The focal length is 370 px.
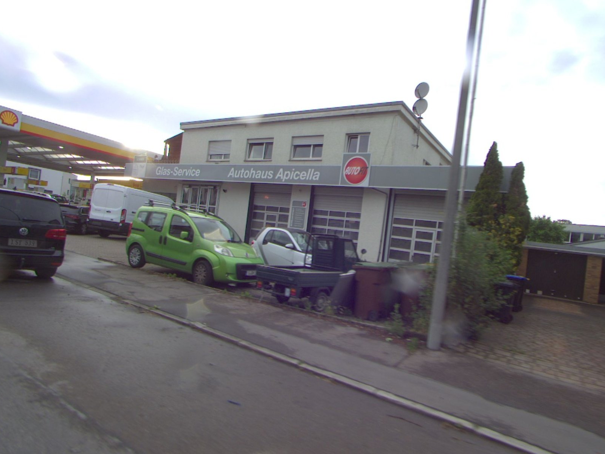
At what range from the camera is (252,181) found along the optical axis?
20.3m

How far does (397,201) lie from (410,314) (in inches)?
391

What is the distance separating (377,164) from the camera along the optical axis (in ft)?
55.8

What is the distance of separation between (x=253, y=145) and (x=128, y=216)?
7926mm

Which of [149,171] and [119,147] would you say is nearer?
[149,171]

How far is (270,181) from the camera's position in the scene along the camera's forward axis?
19528 millimetres

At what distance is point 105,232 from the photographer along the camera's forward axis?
1920 centimetres

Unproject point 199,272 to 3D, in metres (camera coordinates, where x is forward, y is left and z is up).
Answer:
(8.99, 2.42, -1.04)

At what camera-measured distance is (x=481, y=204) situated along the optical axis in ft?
41.6

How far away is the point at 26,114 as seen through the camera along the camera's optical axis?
23.5 m

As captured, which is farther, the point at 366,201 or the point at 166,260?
the point at 366,201

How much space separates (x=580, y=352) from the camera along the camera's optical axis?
251 inches

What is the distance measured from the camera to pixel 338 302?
7.32m

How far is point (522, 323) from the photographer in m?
8.95

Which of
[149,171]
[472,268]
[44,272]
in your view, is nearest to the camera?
[472,268]

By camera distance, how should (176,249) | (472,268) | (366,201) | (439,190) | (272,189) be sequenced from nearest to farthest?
(472,268), (176,249), (439,190), (366,201), (272,189)

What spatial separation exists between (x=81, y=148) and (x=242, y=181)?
13715 millimetres

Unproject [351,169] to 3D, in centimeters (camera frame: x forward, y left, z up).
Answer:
(1688, -224, 251)

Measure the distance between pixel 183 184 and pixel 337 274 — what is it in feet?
61.6

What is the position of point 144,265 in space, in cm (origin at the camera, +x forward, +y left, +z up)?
(1015, 417, -99)

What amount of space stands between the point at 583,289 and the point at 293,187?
14679 mm

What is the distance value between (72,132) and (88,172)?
20443 millimetres

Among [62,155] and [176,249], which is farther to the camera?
[62,155]
